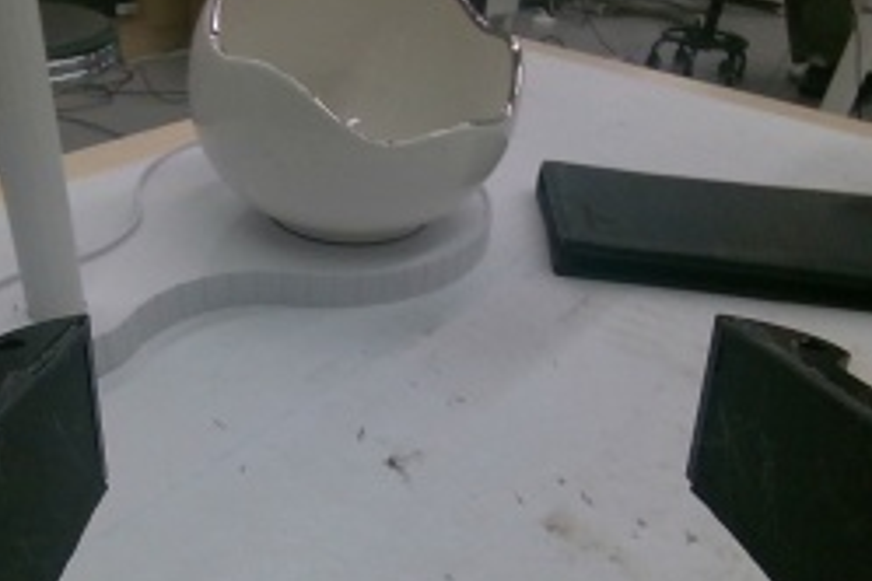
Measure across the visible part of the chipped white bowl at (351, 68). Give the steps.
True size ≈ 12.8 cm
Edges: (196, 23), (496, 166)
Size in pixels = √((496 - 196)² + (166 - 23)²) = 332 px
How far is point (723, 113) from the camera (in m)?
0.549
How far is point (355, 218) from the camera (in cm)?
29.5
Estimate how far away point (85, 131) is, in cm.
215.6
